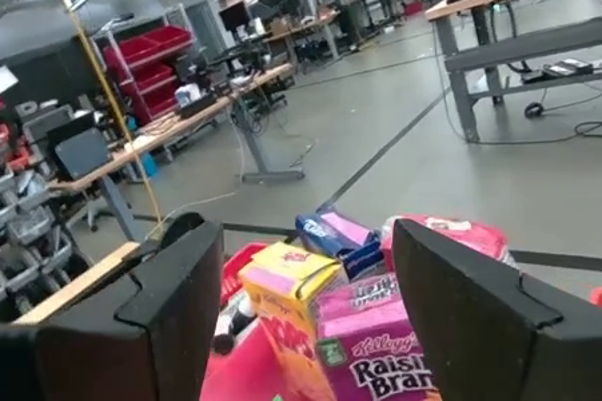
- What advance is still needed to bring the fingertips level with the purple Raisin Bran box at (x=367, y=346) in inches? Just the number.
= 3.1
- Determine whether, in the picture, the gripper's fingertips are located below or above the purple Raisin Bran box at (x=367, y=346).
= above
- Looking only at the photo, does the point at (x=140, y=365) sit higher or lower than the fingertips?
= lower
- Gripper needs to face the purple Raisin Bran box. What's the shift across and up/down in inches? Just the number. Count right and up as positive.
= [+1.7, -4.4]
